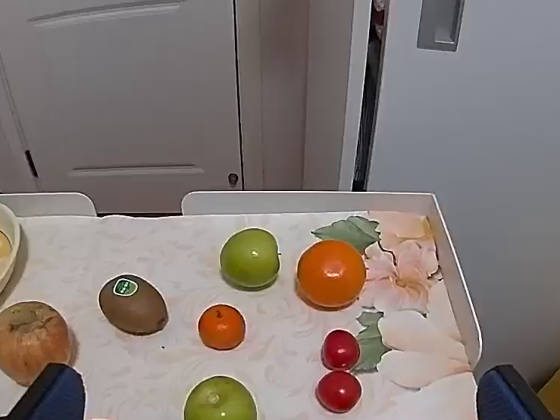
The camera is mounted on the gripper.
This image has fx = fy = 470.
Input: Is the top orange at (x=329, y=268) more than 10 cm wide, edge to edge? (Y/N)
Output: N
Input: The apple at (x=220, y=409) to the kiwi at (x=131, y=302), how far? I need it in centimeters. Roughly is fine.
Output: 13 cm
Input: Of the two, the top orange at (x=329, y=268) and the apple at (x=220, y=409), which is closest to the camera?
Output: the apple
